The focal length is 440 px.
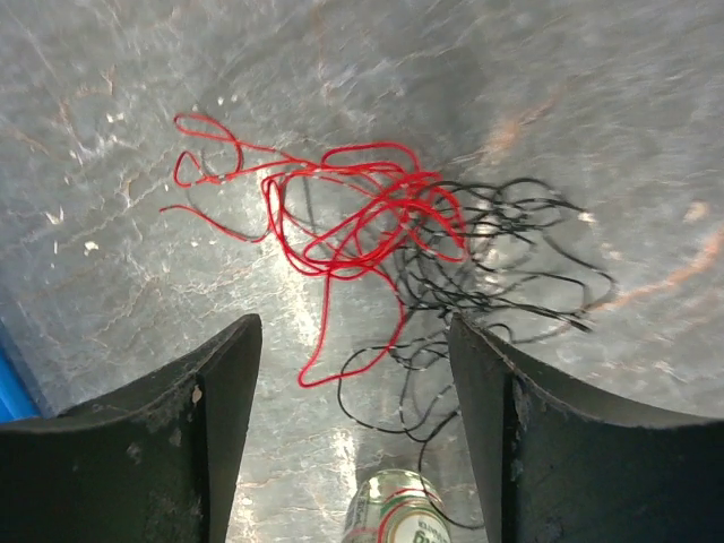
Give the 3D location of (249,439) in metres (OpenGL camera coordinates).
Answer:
(-0.073, -0.111, -0.291)

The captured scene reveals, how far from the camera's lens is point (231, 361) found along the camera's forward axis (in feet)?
0.373

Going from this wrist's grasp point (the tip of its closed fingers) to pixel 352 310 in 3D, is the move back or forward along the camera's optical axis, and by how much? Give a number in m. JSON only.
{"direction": "forward", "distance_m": 0.096}

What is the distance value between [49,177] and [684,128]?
0.316m

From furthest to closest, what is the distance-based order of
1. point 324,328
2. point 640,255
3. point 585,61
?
point 324,328 > point 640,255 > point 585,61

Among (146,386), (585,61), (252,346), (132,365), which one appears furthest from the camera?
(132,365)

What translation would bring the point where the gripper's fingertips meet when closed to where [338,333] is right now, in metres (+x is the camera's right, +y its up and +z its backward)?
(-0.010, -0.016, -0.103)

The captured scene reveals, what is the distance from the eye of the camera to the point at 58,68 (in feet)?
0.712

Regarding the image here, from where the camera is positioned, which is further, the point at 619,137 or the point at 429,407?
the point at 429,407

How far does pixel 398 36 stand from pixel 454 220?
8.7 centimetres

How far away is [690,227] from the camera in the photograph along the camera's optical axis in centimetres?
20.6

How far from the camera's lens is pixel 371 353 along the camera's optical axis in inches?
10.00

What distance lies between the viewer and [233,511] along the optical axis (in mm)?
320

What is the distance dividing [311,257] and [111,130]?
0.121 meters

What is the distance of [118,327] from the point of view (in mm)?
271

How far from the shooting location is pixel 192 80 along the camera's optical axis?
8.30 inches

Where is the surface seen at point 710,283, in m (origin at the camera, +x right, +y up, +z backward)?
(0.172, -0.005, -0.214)

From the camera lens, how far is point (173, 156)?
226 mm

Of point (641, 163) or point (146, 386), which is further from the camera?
point (641, 163)

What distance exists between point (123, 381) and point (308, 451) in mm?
129

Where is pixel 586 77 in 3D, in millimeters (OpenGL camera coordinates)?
(98, 84, -189)

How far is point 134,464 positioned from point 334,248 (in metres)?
0.173

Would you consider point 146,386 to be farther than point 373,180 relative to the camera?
No

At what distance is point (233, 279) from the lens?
24.8 cm

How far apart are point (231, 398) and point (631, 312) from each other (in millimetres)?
206

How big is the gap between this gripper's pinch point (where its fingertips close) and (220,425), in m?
0.058

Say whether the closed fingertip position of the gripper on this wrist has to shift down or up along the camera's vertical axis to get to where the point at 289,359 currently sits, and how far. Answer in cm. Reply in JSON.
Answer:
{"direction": "down", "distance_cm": 3.4}
